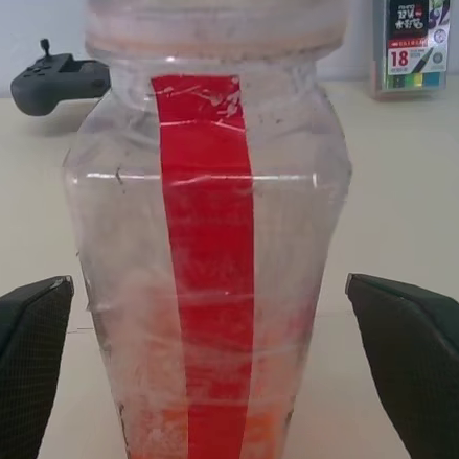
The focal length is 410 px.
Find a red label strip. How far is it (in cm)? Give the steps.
Pixel: (206, 175)
Edge pixels: (177, 290), (253, 283)
Span in the image = sqrt((253 - 177)^2 + (290 - 283)^2) = 76 px
Actual span: about 1.3 cm
Depth = focal length * actual span / span in the image = 410 * 1.3 / 76 = 7.0 cm
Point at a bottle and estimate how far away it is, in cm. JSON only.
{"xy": [190, 293], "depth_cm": 6.7}
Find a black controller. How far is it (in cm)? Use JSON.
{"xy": [58, 77], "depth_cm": 34.8}
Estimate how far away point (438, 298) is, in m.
0.07
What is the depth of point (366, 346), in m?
0.09
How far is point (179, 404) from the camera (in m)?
0.08
